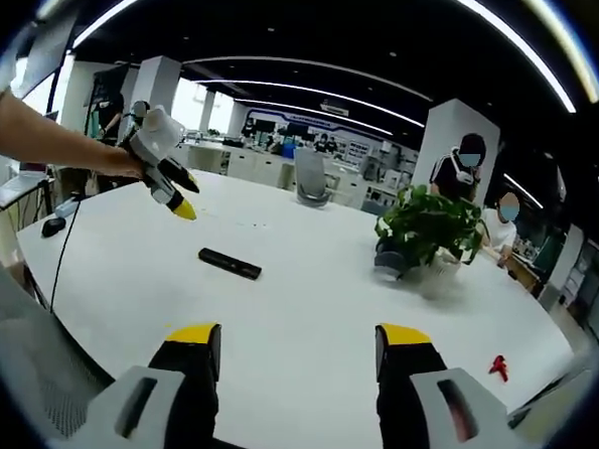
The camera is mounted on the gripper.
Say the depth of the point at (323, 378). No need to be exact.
10 inches
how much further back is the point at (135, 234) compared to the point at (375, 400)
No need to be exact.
9 inches
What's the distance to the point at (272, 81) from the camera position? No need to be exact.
151 inches
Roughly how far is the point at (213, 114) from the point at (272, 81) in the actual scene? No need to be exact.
76 inches
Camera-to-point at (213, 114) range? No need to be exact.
189 inches
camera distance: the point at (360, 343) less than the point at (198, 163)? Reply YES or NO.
YES
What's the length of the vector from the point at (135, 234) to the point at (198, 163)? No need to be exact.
121 inches
